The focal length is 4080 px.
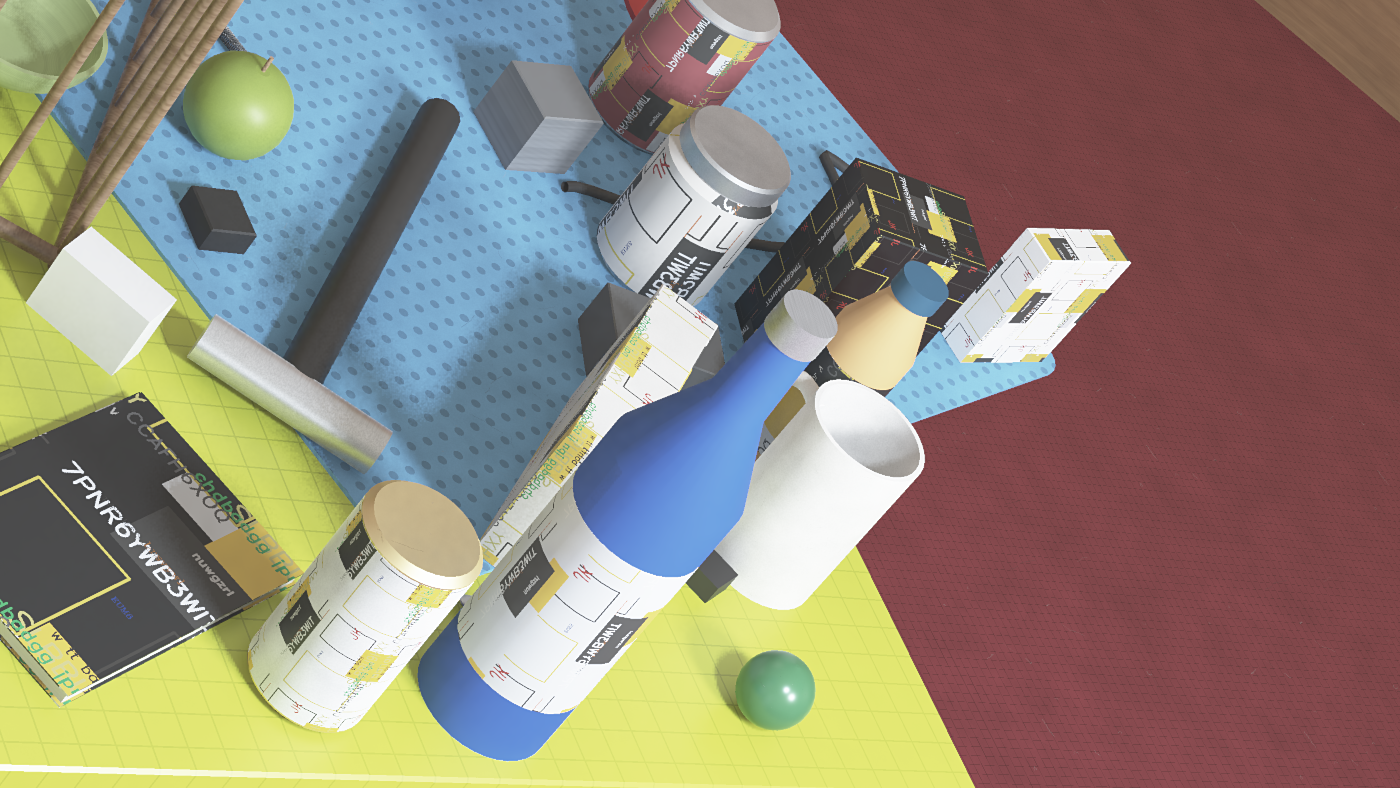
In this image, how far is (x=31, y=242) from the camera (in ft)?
6.849

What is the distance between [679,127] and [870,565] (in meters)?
1.234

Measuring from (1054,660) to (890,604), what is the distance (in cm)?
17.8

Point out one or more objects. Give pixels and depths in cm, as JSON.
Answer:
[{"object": "ball", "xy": [775, 690], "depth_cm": 215.0}, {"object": "can", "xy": [678, 64], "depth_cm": 244.1}]

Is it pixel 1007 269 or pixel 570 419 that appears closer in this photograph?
pixel 570 419

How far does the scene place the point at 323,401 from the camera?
2109 millimetres

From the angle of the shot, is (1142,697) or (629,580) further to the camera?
(1142,697)

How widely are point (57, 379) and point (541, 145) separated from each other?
0.431m

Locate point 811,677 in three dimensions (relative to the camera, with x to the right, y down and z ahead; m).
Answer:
(0.059, 0.150, 2.164)

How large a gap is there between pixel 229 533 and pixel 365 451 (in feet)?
0.364

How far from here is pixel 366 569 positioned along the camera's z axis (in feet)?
6.283

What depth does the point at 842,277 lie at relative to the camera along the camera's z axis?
7.665 feet

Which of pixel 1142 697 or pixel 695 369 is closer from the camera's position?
pixel 695 369

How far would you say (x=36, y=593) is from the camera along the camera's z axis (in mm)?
1922

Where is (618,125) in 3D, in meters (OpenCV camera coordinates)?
(-0.049, -0.163, 2.473)

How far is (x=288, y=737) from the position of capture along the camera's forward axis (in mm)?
1968

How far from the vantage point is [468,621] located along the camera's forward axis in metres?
2.020

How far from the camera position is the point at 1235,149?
4.453m
